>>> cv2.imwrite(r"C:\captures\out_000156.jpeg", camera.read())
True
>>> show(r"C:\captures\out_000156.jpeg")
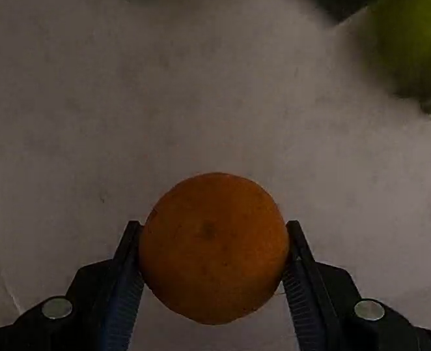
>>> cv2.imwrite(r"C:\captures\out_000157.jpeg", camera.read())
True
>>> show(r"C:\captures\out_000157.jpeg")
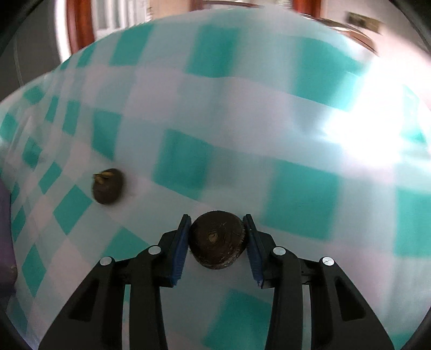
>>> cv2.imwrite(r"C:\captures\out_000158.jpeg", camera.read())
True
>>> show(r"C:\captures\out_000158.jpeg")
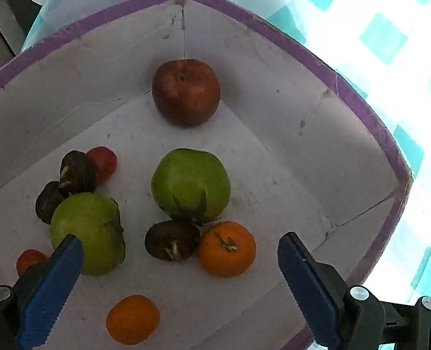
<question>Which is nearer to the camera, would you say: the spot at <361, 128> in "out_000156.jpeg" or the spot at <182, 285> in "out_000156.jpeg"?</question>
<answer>The spot at <182, 285> in "out_000156.jpeg".</answer>
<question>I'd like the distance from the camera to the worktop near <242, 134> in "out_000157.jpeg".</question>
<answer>0.129 m.</answer>
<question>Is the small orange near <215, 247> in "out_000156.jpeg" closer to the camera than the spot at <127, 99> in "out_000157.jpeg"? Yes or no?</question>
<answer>Yes.</answer>
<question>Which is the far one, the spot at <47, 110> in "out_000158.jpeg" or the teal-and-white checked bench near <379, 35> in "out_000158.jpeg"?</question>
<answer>The teal-and-white checked bench near <379, 35> in "out_000158.jpeg".</answer>
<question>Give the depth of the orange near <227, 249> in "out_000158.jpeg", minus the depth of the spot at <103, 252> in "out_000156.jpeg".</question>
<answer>0.028 m.</answer>
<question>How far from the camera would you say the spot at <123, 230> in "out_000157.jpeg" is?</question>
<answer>0.139 m.</answer>
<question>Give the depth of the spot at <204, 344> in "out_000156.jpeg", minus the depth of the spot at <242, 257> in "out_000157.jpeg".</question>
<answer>0.039 m.</answer>
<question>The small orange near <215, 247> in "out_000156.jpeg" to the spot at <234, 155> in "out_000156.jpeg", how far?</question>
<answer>0.063 m.</answer>
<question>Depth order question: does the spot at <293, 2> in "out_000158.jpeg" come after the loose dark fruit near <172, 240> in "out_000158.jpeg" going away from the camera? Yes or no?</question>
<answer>Yes.</answer>
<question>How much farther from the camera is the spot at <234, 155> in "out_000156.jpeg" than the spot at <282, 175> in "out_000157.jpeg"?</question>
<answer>0.033 m.</answer>
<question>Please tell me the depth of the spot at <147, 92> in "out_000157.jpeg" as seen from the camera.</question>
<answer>0.139 m.</answer>
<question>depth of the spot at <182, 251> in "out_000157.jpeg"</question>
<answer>0.088 m.</answer>
